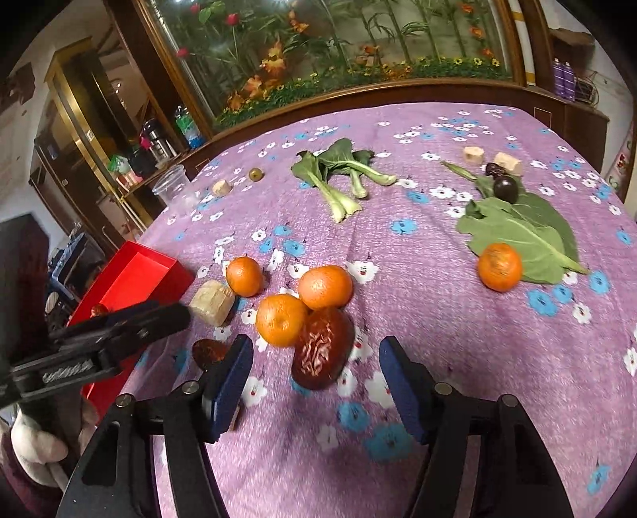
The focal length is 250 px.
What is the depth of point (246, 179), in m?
0.409
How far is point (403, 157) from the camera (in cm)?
28.8
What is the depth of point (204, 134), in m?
1.227
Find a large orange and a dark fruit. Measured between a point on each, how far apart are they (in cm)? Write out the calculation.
Large orange: at (323, 286), depth ≈ 15.4 cm
Dark fruit: at (505, 187), depth ≈ 16.9 cm
Gap in the image plane ≈ 19.8 cm
Depth gap = 16.9 − 15.4 = 1.5 cm
Total distance = √(gap in the image plane² + depth gap²) = √(19.8² + 1.5²) = 19.9 cm
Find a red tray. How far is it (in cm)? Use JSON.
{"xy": [138, 274], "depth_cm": 32.2}
